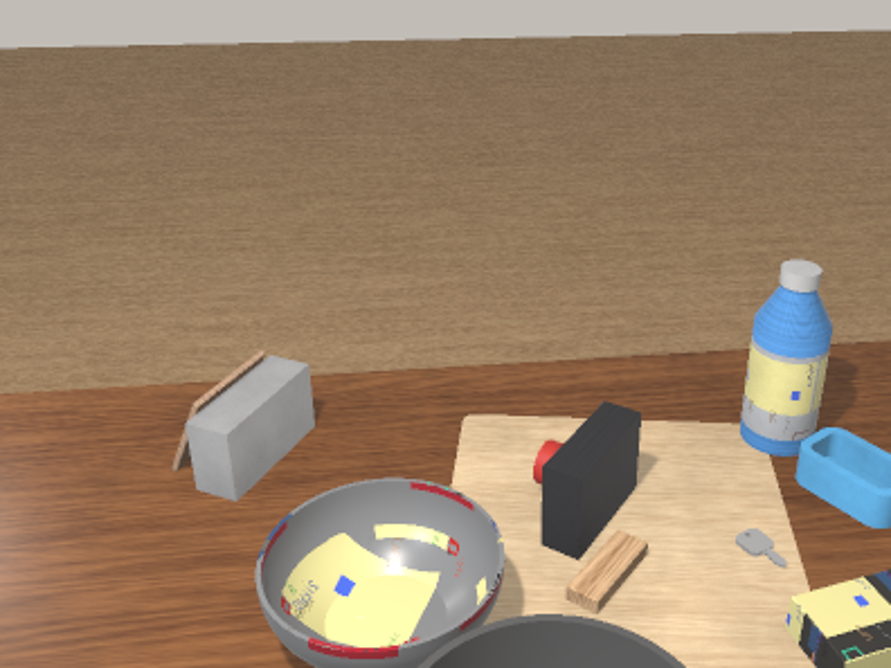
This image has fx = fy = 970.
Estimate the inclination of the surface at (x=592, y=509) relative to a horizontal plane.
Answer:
90 degrees.
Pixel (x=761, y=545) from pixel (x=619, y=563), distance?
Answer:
10.7 cm.
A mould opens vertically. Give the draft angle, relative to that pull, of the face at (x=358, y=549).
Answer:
48 degrees.
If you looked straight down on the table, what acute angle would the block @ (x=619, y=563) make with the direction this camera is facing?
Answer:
40 degrees.
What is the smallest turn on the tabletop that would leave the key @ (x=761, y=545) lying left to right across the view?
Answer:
61 degrees.
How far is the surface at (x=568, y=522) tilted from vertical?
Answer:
0 degrees.
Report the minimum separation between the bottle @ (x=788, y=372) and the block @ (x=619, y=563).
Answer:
16.2 cm.
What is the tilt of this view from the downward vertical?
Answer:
60 degrees.
